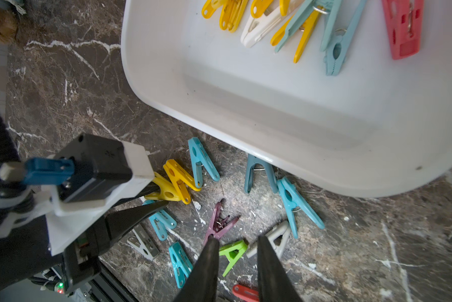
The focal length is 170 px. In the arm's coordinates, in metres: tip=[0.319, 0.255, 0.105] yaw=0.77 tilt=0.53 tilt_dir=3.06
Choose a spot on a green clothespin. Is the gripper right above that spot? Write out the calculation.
Green clothespin: at (233, 250)
Going straight down, the gripper lands at: (269, 194)
Gap right in the picture ≈ -0.039 m
Gap up in the picture ≈ -0.063 m
Picture right, in the arm's axes = (cos(yaw), sin(yaw)) = (cos(0.77), sin(0.77)) = (0.718, 0.696)
Picture up, in the arm's axes = (-sin(yaw), cos(yaw)) = (-0.696, 0.718)
Move = gap right * picture right + gap up * picture up = -0.039 * (0.718, 0.696) + (-0.063) * (-0.696, 0.718) = (0.016, -0.072) m
Goal = tip + move = (0.319, 0.255) + (0.016, -0.072) = (0.335, 0.183) m
Distance to move = sqrt(0.016^2 + (-0.072)^2) = 0.074 m
Lined up (within 0.02 m)? 0.074 >= 0.02, so no
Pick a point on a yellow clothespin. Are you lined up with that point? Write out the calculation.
Yellow clothespin: at (180, 177)
Going straight down, the gripper lands at: (269, 194)
Gap right in the picture ≈ -0.108 m
Gap up in the picture ≈ 0.010 m
Picture right, in the arm's axes = (cos(yaw), sin(yaw)) = (cos(0.77), sin(0.77)) = (0.718, 0.696)
Picture up, in the arm's axes = (-sin(yaw), cos(yaw)) = (-0.696, 0.718)
Move = gap right * picture right + gap up * picture up = -0.108 * (0.718, 0.696) + 0.010 * (-0.696, 0.718) = (-0.085, -0.068) m
Goal = tip + move = (0.319, 0.255) + (-0.085, -0.068) = (0.234, 0.187) m
Distance to move = sqrt((-0.085)^2 + (-0.068)^2) = 0.109 m
Lined up (within 0.02 m)? 0.109 >= 0.02, so no
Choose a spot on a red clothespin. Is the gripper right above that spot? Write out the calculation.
Red clothespin: at (404, 11)
Going straight down, the gripper lands at: (269, 194)
Gap right in the picture ≈ 0.094 m
Gap up in the picture ≈ 0.137 m
Picture right, in the arm's axes = (cos(yaw), sin(yaw)) = (cos(0.77), sin(0.77)) = (0.718, 0.696)
Picture up, in the arm's axes = (-sin(yaw), cos(yaw)) = (-0.696, 0.718)
Move = gap right * picture right + gap up * picture up = 0.094 * (0.718, 0.696) + 0.137 * (-0.696, 0.718) = (-0.028, 0.164) m
Goal = tip + move = (0.319, 0.255) + (-0.028, 0.164) = (0.291, 0.419) m
Distance to move = sqrt((-0.028)^2 + 0.164^2) = 0.166 m
Lined up (within 0.02 m)? 0.166 >= 0.02, so no
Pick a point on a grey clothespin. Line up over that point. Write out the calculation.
Grey clothespin: at (139, 241)
Going straight down, the gripper lands at: (269, 194)
Gap right in the picture ≈ -0.185 m
Gap up in the picture ≈ -0.085 m
Picture right, in the arm's axes = (cos(yaw), sin(yaw)) = (cos(0.77), sin(0.77)) = (0.718, 0.696)
Picture up, in the arm's axes = (-sin(yaw), cos(yaw)) = (-0.696, 0.718)
Move = gap right * picture right + gap up * picture up = -0.185 * (0.718, 0.696) + (-0.085) * (-0.696, 0.718) = (-0.074, -0.190) m
Goal = tip + move = (0.319, 0.255) + (-0.074, -0.190) = (0.245, 0.065) m
Distance to move = sqrt((-0.074)^2 + (-0.190)^2) = 0.204 m
Lined up to begin with (within 0.02 m)? 0.204 >= 0.02, so no
